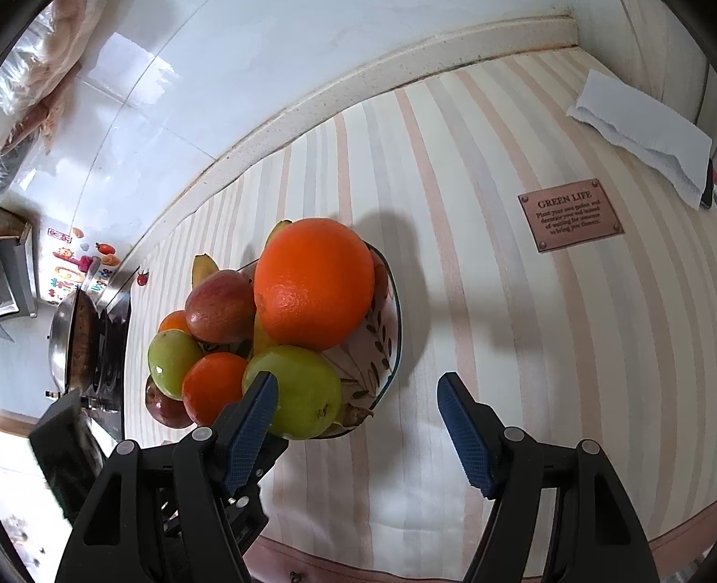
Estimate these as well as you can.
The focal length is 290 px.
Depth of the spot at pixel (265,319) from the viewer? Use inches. That's 6.5 inches.
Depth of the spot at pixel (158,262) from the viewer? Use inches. That's 19.7 inches.
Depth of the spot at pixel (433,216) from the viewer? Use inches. That's 8.4 inches.
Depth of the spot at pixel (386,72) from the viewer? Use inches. That's 10.5 inches.
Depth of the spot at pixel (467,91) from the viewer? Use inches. That's 9.1 inches.
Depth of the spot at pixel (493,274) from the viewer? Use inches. That's 7.0 inches.
